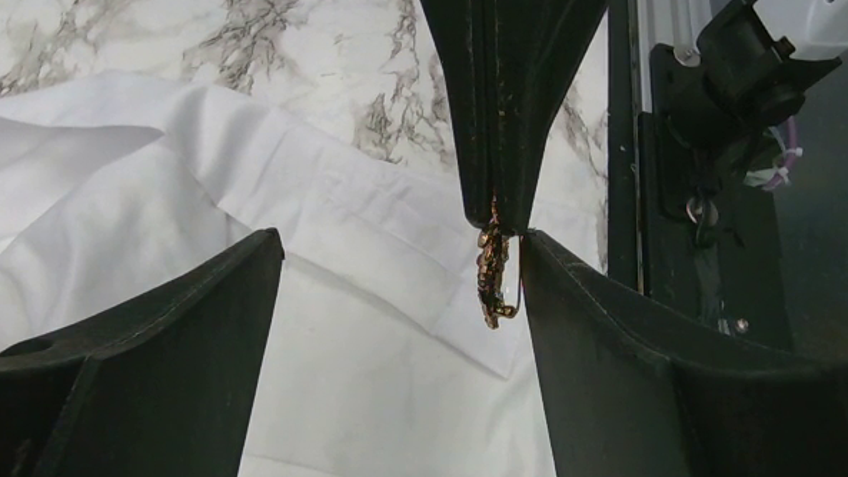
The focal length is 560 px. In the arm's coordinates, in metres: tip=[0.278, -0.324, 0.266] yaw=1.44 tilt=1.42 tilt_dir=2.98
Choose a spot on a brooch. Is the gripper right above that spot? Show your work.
Brooch: pixel (494, 279)
Where the gripper would land: (341, 396)
Offset right in the picture ≈ 0.024 m
Offset up in the picture ≈ -0.010 m, ignoring height (the point only appears above the landing spot because of the viewpoint)
Picture right, in the arm's axes = (cos(yaw), sin(yaw)) = (cos(1.44), sin(1.44)) = (0.130, 0.991)
Picture up, in the arm's axes = (-sin(yaw), cos(yaw)) = (-0.991, 0.130)
Move = offset right · picture right + offset up · picture up = 0.024 · (0.130, 0.991) + (-0.010) · (-0.991, 0.130) = (0.013, 0.022) m
Goal = tip + move = (0.278, -0.324) + (0.013, 0.022) = (0.291, -0.302) m
Length of the move = √(0.013² + 0.022²) = 0.026 m
Lined up (within 0.02 m)? 0.026 ≥ 0.02, so no
